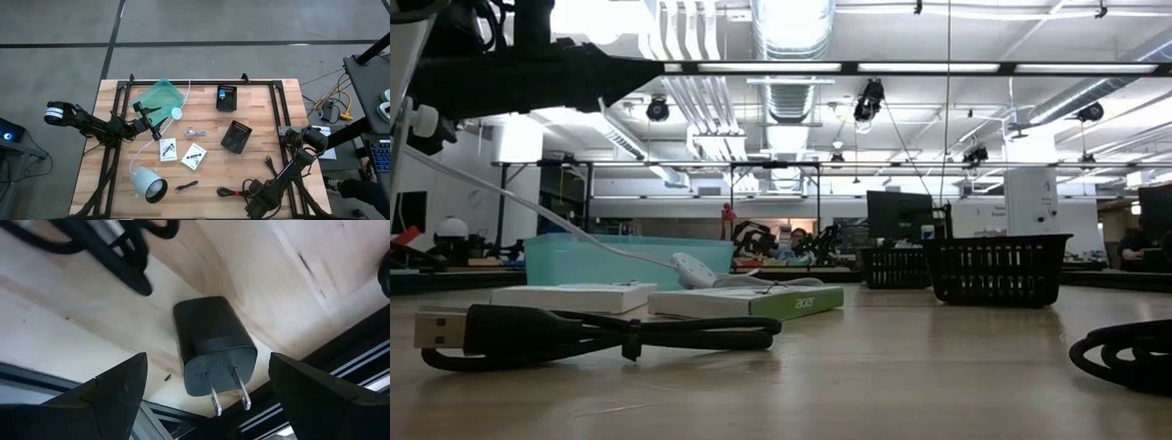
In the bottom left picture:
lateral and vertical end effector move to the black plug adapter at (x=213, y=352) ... Left 3 millimeters, up 19 millimeters.
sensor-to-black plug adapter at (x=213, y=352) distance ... 81 millimeters.
